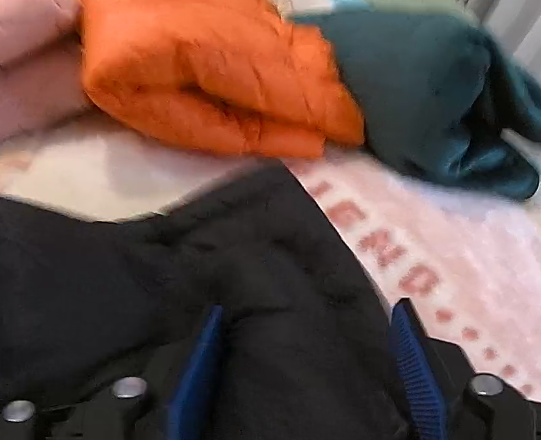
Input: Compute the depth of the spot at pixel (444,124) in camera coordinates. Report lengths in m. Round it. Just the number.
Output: 0.29
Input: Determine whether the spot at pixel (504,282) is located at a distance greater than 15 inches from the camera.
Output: No.
